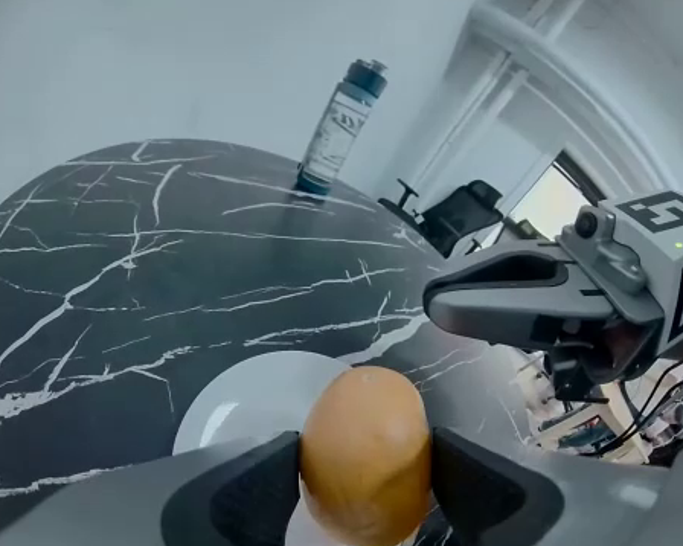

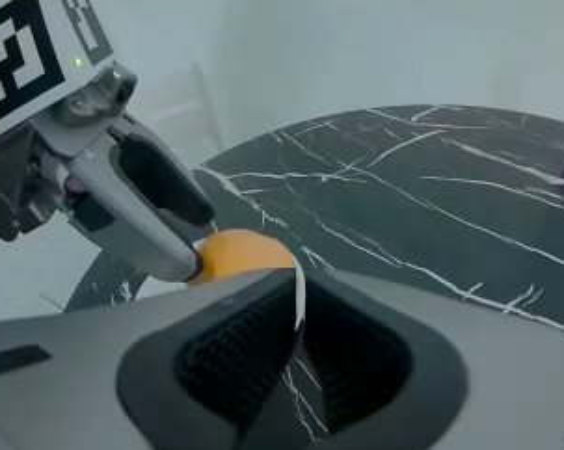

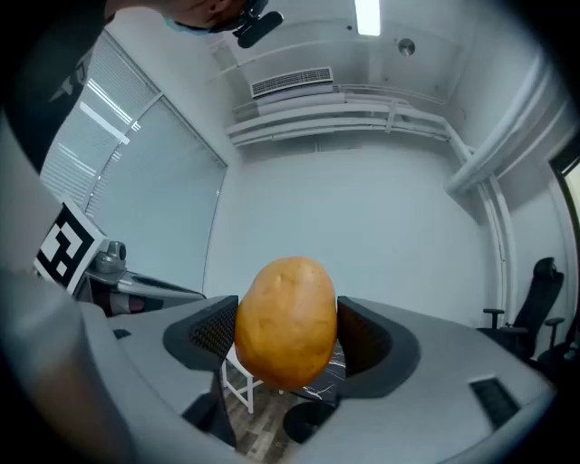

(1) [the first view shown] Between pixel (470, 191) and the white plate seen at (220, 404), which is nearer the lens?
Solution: That's the white plate seen at (220, 404).
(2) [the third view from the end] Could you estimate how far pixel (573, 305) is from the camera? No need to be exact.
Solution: Looks like 8cm.
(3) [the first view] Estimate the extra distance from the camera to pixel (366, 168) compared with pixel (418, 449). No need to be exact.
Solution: My estimate is 168cm.
